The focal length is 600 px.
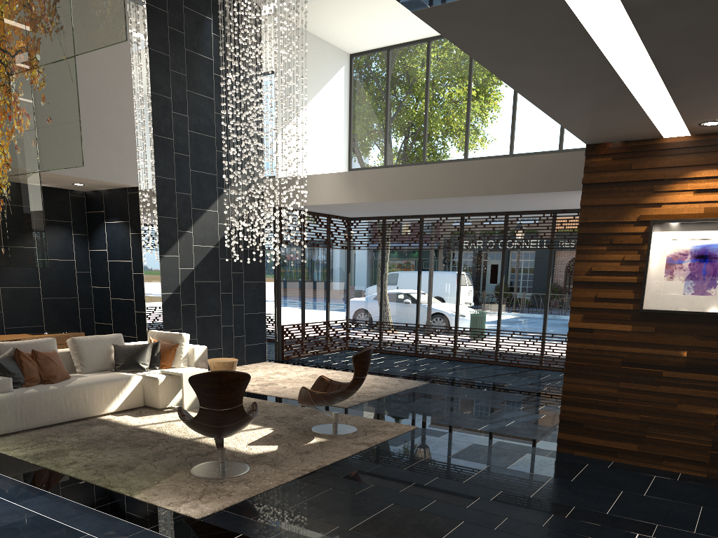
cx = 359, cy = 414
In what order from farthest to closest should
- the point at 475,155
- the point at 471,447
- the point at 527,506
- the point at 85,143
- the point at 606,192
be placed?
the point at 475,155 → the point at 85,143 → the point at 471,447 → the point at 606,192 → the point at 527,506

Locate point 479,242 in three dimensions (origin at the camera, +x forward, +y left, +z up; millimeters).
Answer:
(11292, -2259, 3204)

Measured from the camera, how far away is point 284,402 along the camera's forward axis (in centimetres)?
789

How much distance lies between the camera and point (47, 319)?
9057mm

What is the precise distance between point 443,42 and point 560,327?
18.6 ft

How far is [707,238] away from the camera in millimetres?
4901

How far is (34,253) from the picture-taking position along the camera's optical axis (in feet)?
12.7

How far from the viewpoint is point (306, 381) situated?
9.38 m

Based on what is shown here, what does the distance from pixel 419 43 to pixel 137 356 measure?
8.30 m

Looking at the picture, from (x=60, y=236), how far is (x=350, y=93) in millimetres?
6610

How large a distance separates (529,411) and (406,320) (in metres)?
5.36

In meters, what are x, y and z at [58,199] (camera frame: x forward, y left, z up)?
(8.94, 4.44, 3.18)

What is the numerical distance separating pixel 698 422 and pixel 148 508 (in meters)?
4.55

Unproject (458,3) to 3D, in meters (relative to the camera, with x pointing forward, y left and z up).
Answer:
(2.59, -0.43, 1.76)

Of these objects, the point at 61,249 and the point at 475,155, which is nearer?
the point at 61,249

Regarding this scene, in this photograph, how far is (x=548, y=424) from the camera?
23.0 feet

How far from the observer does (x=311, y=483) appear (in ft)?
16.1

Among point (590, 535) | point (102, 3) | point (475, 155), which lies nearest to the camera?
point (102, 3)

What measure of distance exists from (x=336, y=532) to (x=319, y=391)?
9.47 ft

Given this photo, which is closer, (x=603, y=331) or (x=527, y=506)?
(x=527, y=506)

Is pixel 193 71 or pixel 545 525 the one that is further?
pixel 193 71

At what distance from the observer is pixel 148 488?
4.67 meters

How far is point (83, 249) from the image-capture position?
9377 mm
